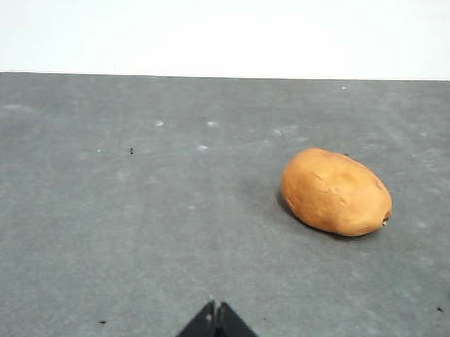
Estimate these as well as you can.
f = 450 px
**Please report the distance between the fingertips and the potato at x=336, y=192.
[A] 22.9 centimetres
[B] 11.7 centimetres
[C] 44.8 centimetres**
[A] 22.9 centimetres

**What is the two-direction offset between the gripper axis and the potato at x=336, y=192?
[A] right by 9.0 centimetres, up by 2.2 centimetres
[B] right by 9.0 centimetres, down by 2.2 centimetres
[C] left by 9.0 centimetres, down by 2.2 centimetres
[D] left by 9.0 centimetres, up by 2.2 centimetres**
[B] right by 9.0 centimetres, down by 2.2 centimetres

